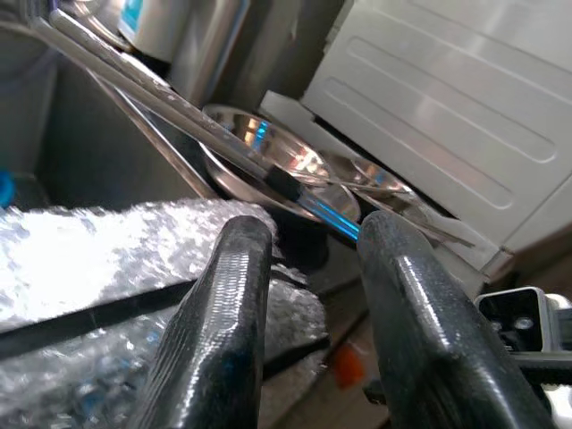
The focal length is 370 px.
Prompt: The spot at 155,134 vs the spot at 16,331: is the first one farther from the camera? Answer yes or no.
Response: yes

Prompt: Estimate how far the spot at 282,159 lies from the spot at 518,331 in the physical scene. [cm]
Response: 28.2 centimeters

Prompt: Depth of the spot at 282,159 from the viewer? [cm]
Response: 40.9 centimeters

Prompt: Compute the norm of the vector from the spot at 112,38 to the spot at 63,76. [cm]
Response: 8.8 centimeters

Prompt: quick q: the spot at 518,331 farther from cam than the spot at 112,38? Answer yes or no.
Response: no

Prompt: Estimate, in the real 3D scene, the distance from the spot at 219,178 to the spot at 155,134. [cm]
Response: 11.7 centimeters

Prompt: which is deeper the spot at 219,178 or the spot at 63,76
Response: the spot at 63,76

